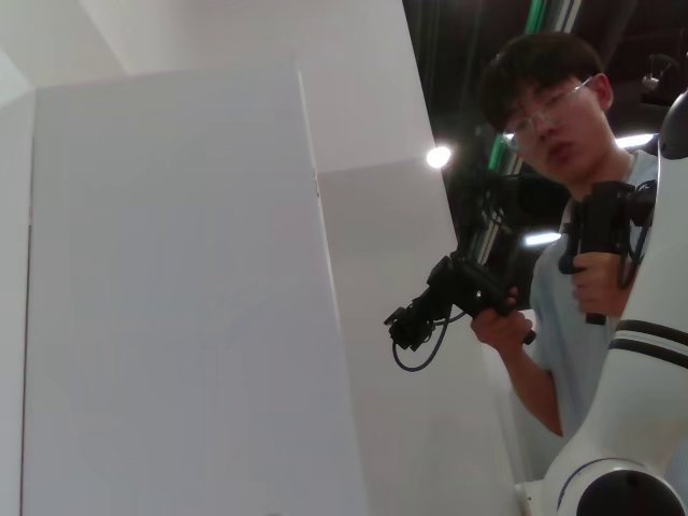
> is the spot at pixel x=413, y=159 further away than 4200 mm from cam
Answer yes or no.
No.
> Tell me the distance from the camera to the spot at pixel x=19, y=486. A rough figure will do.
Maybe 766 mm.
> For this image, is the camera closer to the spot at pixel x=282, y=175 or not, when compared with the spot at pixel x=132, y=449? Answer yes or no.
No.
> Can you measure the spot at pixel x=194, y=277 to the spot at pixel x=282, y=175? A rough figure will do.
Roughly 188 mm in a straight line.
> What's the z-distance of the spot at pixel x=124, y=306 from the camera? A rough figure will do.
Maybe 855 mm.
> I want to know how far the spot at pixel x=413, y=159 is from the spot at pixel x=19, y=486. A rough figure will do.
Looks like 1666 mm.
